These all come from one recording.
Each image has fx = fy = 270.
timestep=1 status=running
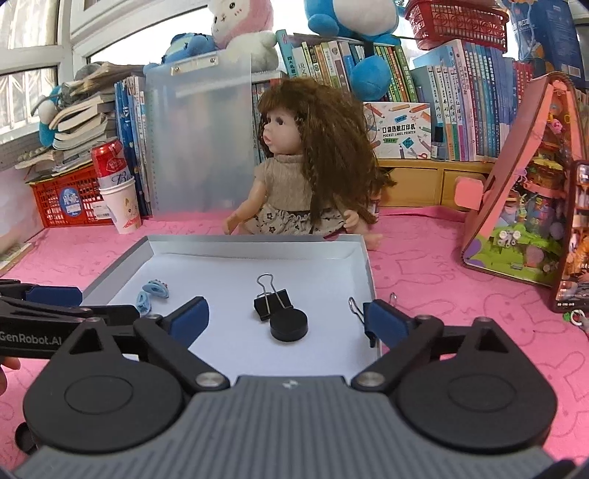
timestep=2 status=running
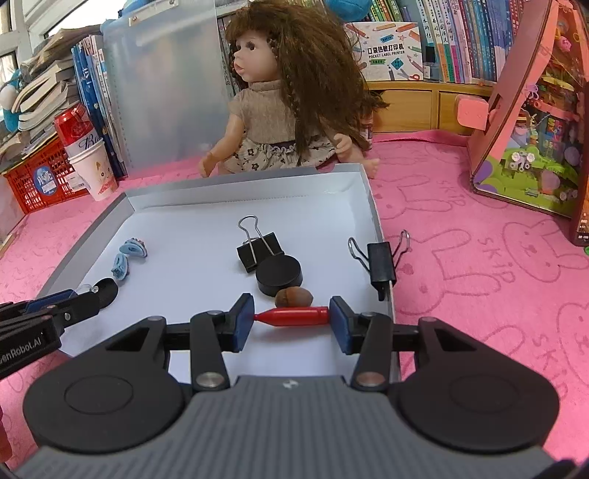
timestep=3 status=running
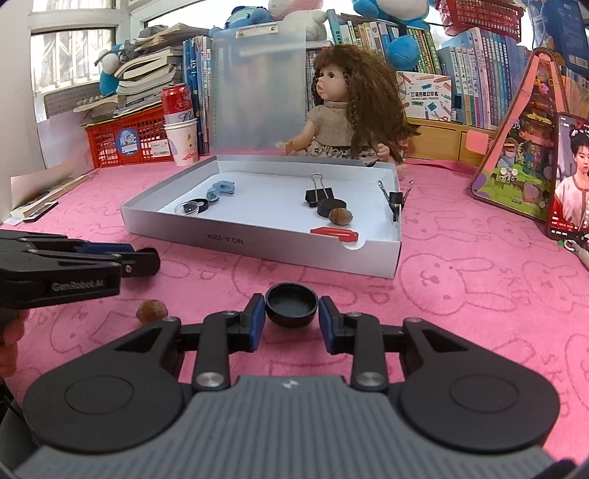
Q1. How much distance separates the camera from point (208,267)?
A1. approximately 232 mm

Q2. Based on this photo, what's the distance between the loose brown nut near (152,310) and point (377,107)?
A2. approximately 399 mm

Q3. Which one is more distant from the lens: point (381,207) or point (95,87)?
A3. point (95,87)

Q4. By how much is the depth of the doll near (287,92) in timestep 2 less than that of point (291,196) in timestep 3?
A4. 76 mm

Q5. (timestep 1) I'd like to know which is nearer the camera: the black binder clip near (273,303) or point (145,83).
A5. the black binder clip near (273,303)

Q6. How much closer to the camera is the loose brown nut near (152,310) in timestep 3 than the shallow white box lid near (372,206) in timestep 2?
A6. 45 mm

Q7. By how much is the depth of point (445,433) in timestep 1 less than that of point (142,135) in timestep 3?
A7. 580 mm

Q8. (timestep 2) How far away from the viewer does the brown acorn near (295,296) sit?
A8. approximately 171 mm

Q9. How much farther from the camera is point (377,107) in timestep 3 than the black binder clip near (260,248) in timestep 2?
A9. 160 mm

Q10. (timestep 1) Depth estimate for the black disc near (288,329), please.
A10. approximately 223 mm

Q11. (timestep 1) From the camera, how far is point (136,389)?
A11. approximately 47 mm

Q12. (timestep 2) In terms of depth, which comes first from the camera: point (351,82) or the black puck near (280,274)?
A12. the black puck near (280,274)

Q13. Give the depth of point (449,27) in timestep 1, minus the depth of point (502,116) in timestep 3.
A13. -100 mm

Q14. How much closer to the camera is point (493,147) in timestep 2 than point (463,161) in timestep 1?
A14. 208 mm

